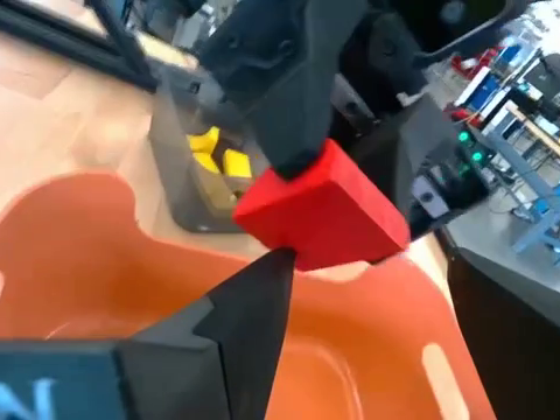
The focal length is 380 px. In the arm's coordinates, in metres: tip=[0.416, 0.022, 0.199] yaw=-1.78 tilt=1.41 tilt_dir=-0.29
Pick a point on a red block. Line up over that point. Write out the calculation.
Red block: at (323, 215)
Going straight down, the gripper lands at: (366, 270)
Gap right in the picture ≈ -0.023 m
Gap up in the picture ≈ -0.011 m, ignoring height (the point only appears above the landing spot because of the viewpoint)
Picture right, in the arm's axes = (cos(yaw), sin(yaw)) = (cos(-1.78), sin(-1.78)) = (-0.208, -0.978)
Picture up, in the arm's axes = (-sin(yaw), cos(yaw)) = (0.978, -0.208)
Move = gap right × picture right + gap up × picture up = -0.023 × (-0.208, -0.978) + (-0.011) × (0.978, -0.208) = (-0.006, 0.025) m
Target = tip + move = (0.416, 0.022) + (-0.006, 0.025) = (0.410, 0.047) m
Length of the move = √((-0.006)² + 0.025²) = 0.026 m
Lined up to begin with (within 0.02 m)? 0.026 ≥ 0.02, so no
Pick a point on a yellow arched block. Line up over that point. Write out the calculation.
Yellow arched block: at (238, 159)
Going straight down, the gripper lands at: (366, 270)
Gap right in the picture ≈ -0.056 m
Gap up in the picture ≈ 0.344 m
Picture right, in the arm's axes = (cos(yaw), sin(yaw)) = (cos(-1.78), sin(-1.78)) = (-0.208, -0.978)
Picture up, in the arm's axes = (-sin(yaw), cos(yaw)) = (0.978, -0.208)
Move = gap right × picture right + gap up × picture up = -0.056 × (-0.208, -0.978) + 0.344 × (0.978, -0.208) = (0.348, -0.017) m
Target = tip + move = (0.416, 0.022) + (0.348, -0.017) = (0.764, 0.005) m
Length of the move = √(0.348² + (-0.017)²) = 0.348 m
Lined up to begin with (within 0.02 m)? 0.348 ≥ 0.02, so no
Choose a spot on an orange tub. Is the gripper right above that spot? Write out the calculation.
Orange tub: at (67, 274)
Going straight down, the gripper lands at: (366, 270)
Gap right in the picture ≈ -0.109 m
Gap up in the picture ≈ 0.082 m
Picture right, in the arm's axes = (cos(yaw), sin(yaw)) = (cos(-1.78), sin(-1.78)) = (-0.208, -0.978)
Picture up, in the arm's axes = (-sin(yaw), cos(yaw)) = (0.978, -0.208)
Move = gap right × picture right + gap up × picture up = -0.109 × (-0.208, -0.978) + 0.082 × (0.978, -0.208) = (0.103, 0.090) m
Target = tip + move = (0.416, 0.022) + (0.103, 0.090) = (0.519, 0.112) m
Length of the move = √(0.103² + 0.090²) = 0.137 m
Lined up (within 0.02 m)? 0.137 ≥ 0.02, so no
